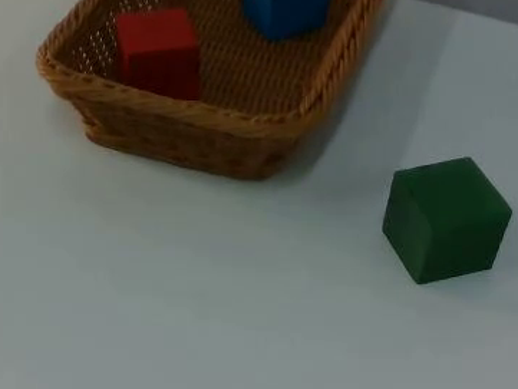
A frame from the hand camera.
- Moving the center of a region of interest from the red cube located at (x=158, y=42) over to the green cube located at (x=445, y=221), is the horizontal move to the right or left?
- right
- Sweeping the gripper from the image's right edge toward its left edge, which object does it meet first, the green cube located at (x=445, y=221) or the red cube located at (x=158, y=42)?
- the green cube
